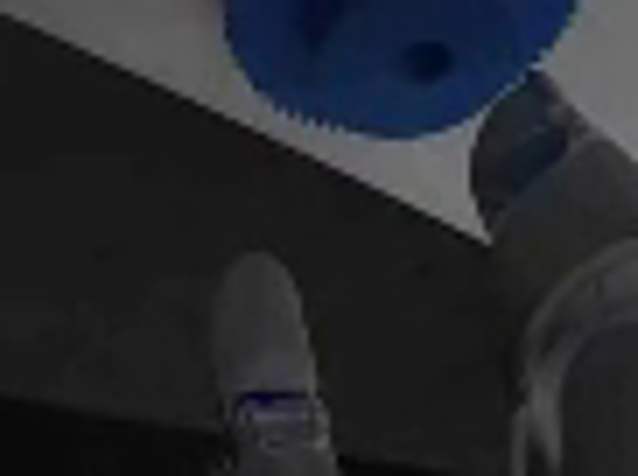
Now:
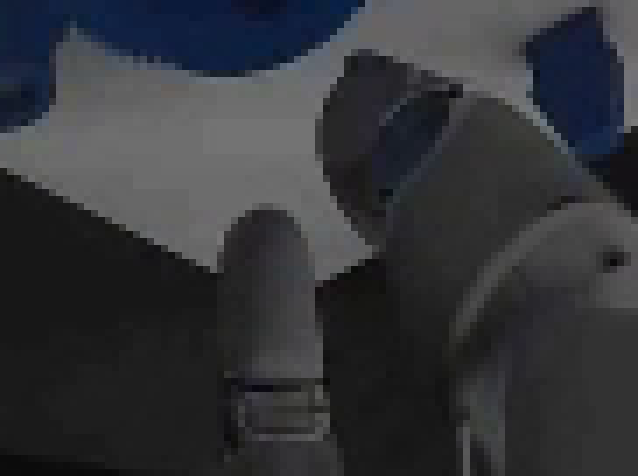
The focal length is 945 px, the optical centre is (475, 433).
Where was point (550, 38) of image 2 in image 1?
out of view
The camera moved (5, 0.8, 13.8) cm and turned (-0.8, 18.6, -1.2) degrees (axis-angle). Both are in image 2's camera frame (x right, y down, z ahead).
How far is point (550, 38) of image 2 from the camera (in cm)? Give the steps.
Same point in image 1: out of view, so can't triangulate
Depth ≈ 19.7 cm
